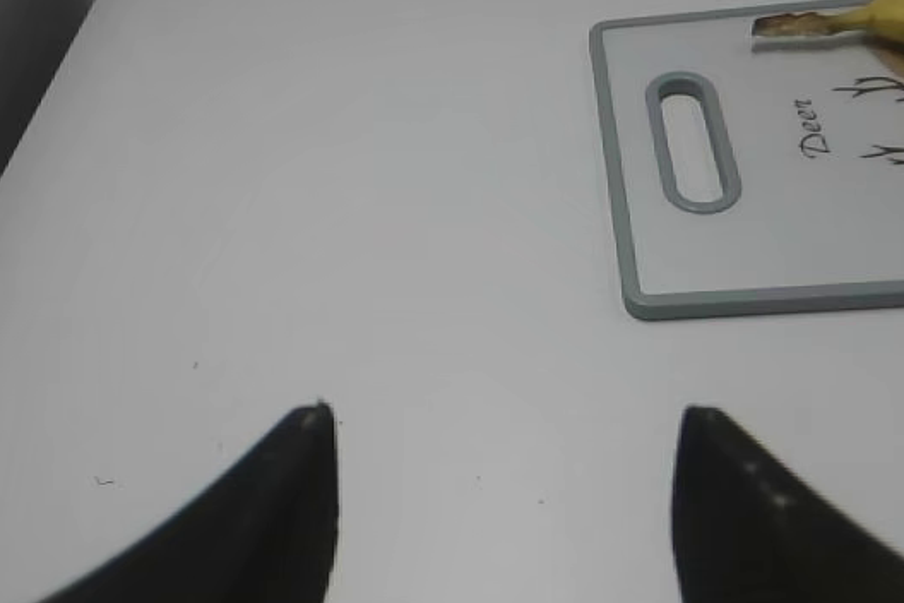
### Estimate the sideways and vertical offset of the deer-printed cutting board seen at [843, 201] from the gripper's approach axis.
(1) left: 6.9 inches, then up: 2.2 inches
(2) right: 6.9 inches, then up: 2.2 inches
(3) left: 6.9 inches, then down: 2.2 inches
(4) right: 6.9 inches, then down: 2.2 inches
(4)

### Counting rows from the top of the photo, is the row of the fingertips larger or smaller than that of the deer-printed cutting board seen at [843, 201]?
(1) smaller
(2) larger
(2)

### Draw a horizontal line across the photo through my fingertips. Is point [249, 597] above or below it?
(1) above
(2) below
(2)

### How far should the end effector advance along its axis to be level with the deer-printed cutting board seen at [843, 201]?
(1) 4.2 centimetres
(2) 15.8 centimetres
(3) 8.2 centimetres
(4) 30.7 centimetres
(4)

